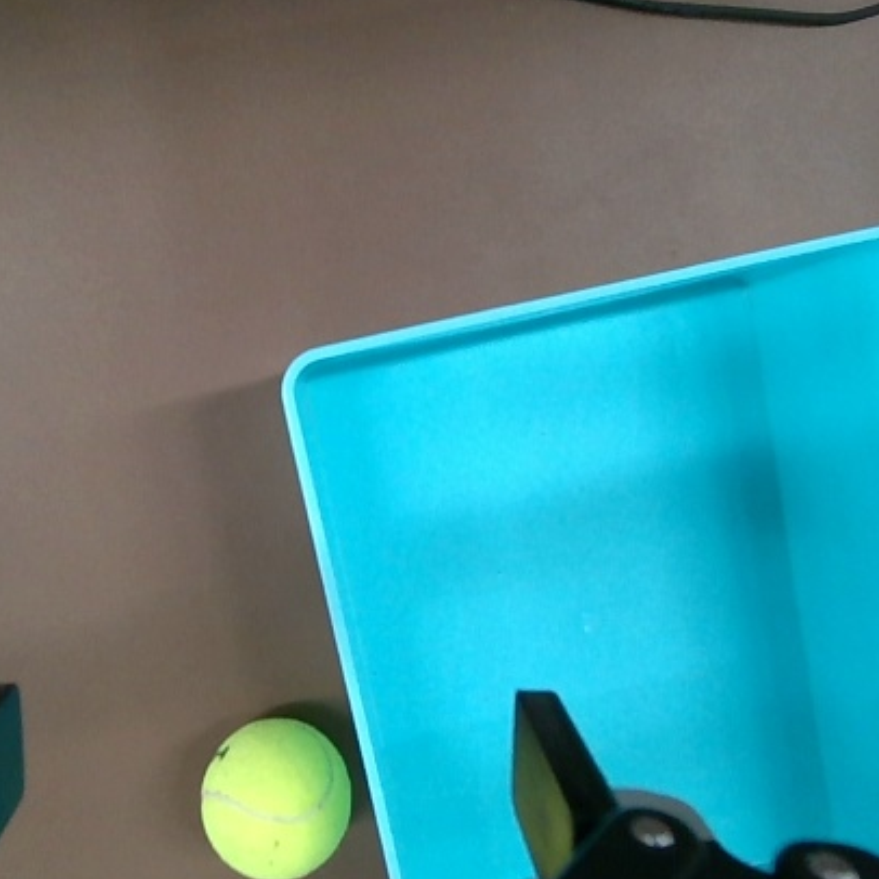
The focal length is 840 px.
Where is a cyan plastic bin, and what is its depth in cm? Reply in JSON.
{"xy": [663, 499], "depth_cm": 40.6}
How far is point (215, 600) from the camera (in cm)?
39.3
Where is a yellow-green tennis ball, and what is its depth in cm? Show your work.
Position in the image: (273, 791)
Opposite edges: (202, 801), (349, 801)
Size in the image = 349 - 202 = 147 px
True size ≈ 6.5 cm
Depth = focal length * true size / size in the image = 840 * 6.5 / 147 = 37.1 cm
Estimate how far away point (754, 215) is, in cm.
40.1
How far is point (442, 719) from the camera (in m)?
0.406
